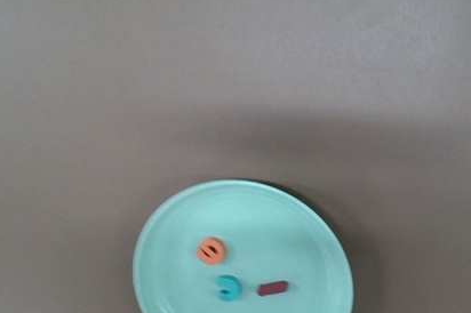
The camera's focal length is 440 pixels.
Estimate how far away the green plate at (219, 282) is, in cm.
39.7
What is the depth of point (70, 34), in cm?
38.4
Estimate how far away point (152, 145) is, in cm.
39.8
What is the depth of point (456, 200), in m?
0.359
